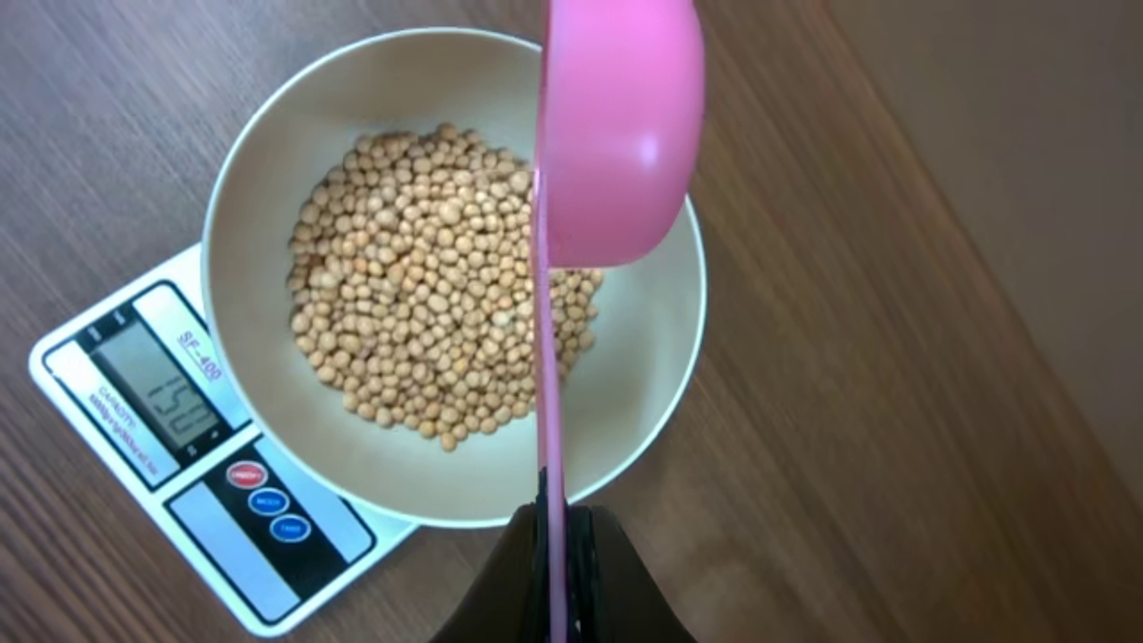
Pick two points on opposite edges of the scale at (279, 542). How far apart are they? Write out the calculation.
Physical size ≈ 15.2 cm
Edges: (105, 298), (336, 594)
Apparent size = √((336 − 105)² + (594 − 298)²) = 375 px
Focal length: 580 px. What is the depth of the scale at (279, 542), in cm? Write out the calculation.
Distance from the camera = focal length × physical size / apparent size = 580 × 15.2 / 375 = 23.5 cm
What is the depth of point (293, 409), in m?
0.190
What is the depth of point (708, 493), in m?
0.324
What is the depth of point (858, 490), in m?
0.359
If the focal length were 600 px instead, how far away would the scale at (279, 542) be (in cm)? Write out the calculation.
Distance from the camera = focal length × physical size / apparent size = 600 × 15.2 / 375 = 24.3 cm
